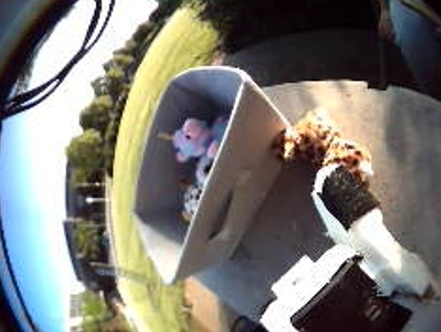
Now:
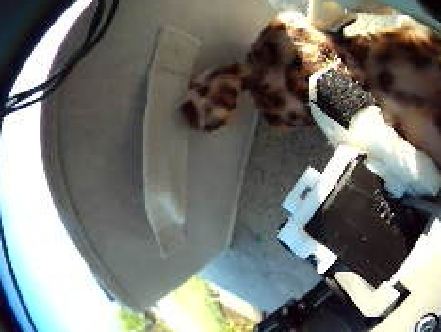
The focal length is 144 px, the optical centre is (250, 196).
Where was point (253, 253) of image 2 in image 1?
[244, 266]
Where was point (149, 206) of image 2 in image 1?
[221, 233]
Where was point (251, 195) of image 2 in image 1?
[252, 232]
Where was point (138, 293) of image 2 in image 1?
[184, 270]
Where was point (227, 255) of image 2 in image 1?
[225, 264]
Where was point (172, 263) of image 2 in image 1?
[205, 258]
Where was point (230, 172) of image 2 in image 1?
[246, 219]
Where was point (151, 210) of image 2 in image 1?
[220, 235]
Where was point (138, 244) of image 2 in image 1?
[202, 245]
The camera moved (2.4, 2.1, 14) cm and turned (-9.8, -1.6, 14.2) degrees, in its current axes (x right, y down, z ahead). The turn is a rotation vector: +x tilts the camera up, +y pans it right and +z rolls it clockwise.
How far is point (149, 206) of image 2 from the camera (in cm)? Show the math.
Same point in image 1: (221, 233)
Lens distortion: too large to triangulate
Estimated depth ≈ 6.1 cm
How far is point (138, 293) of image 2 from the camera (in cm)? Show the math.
Same point in image 1: (184, 270)
Lens distortion: too large to triangulate
Estimated depth ≈ 8.8 cm
